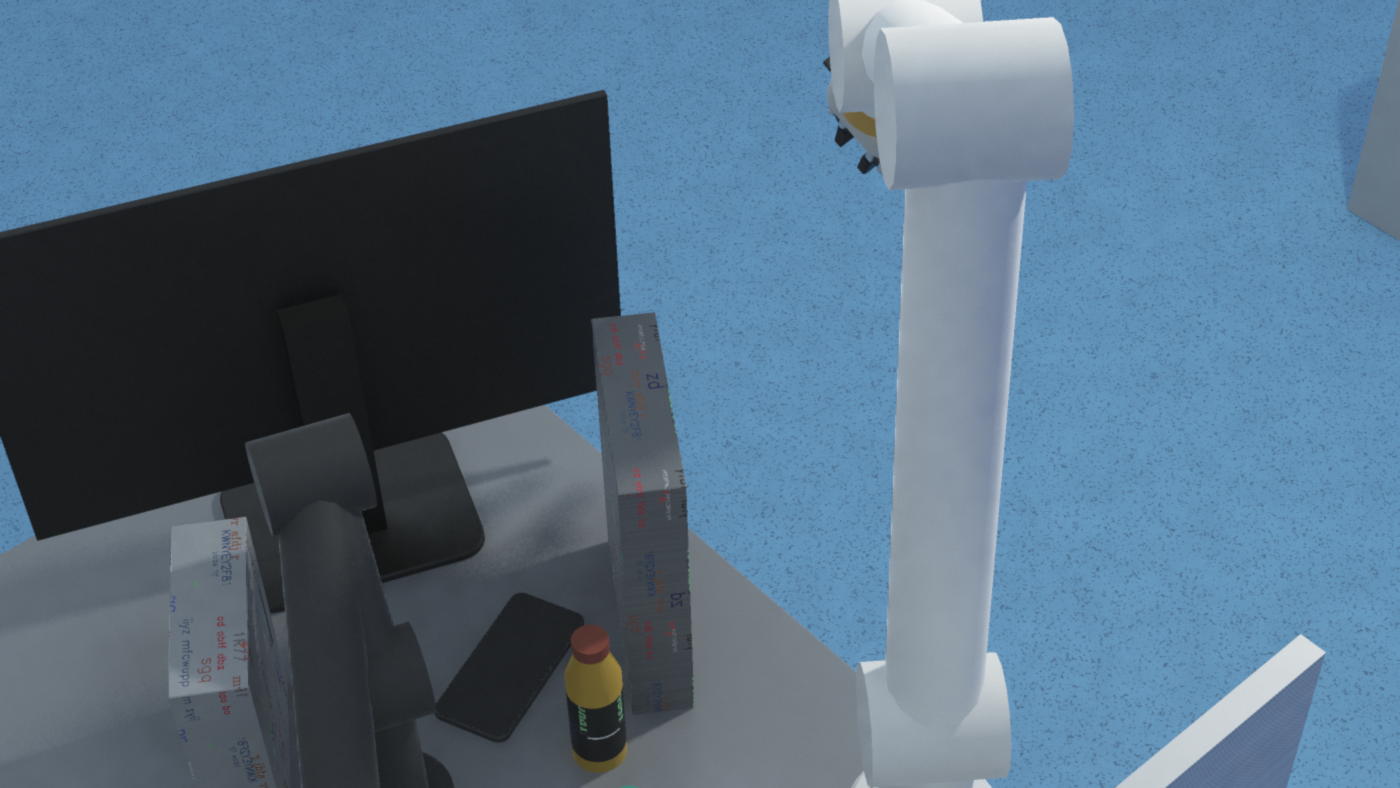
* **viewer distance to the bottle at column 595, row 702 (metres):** 1.77
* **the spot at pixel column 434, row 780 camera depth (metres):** 1.80
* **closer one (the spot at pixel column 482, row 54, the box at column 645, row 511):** box at column 645, row 511
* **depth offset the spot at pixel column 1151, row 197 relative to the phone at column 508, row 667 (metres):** 1.73
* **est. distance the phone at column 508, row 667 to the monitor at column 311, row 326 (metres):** 0.34
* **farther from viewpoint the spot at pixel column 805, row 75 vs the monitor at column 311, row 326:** spot at pixel column 805, row 75
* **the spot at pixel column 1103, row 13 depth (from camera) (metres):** 4.00
